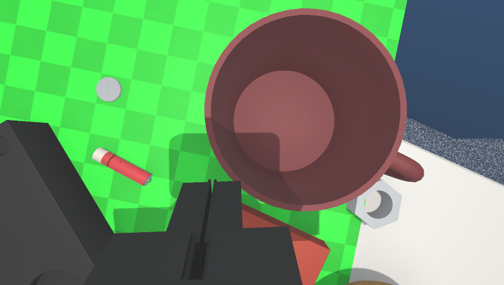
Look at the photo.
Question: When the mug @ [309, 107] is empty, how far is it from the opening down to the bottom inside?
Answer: 0.08 m

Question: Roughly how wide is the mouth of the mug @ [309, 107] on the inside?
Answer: 0.09 m

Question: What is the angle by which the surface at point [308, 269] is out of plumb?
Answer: 90°

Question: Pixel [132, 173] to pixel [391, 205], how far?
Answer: 0.19 m

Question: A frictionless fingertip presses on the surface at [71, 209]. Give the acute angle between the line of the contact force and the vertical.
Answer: 90°

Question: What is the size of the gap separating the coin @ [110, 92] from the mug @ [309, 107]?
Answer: 0.09 m

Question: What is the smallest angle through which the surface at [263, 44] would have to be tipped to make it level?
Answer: 87°

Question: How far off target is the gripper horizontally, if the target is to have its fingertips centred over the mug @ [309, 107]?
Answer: 0.05 m

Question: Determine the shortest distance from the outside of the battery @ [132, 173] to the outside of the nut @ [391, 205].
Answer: 0.15 m

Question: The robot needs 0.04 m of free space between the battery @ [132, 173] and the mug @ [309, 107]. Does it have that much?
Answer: yes

